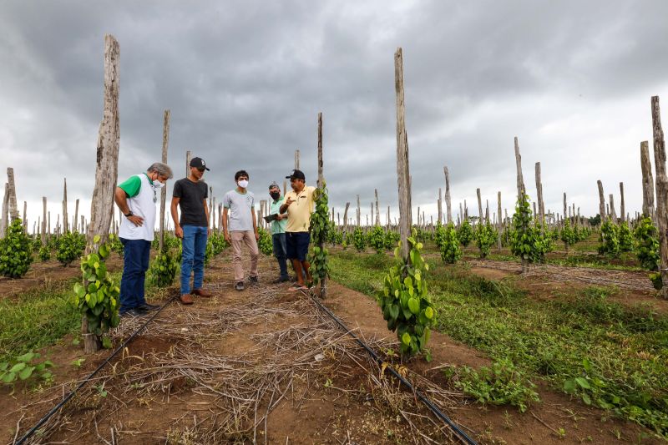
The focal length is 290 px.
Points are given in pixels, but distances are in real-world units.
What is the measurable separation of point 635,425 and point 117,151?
498 cm

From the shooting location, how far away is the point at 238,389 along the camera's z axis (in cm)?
224

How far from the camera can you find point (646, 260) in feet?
25.4

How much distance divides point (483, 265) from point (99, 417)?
11.1 metres

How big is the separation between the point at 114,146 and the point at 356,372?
3.38 meters

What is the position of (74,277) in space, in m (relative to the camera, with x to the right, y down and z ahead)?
(-7.15, 1.52, 7.97)

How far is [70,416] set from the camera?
6.23 feet

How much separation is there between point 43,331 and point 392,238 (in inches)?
740

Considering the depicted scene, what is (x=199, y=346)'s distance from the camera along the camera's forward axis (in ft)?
9.99

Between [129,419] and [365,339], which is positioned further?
[365,339]

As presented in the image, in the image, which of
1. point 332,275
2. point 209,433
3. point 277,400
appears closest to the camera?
point 209,433

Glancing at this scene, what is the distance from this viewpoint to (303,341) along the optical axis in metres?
3.09

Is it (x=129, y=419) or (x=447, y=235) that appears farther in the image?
(x=447, y=235)

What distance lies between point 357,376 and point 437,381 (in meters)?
0.65

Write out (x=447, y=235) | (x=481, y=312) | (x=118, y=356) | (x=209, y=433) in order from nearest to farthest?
(x=209, y=433) → (x=118, y=356) → (x=481, y=312) → (x=447, y=235)

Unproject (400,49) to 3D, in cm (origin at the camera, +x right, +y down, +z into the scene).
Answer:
(80, -208, 348)

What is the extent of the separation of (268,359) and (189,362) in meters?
0.71

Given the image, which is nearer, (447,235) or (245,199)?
(245,199)

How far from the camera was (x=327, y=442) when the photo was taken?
171 centimetres

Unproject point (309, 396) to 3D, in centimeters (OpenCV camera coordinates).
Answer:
(-18, 128, 214)

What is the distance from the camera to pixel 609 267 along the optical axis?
9383 millimetres

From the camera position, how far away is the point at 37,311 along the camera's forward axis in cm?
439

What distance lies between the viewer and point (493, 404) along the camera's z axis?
205 cm
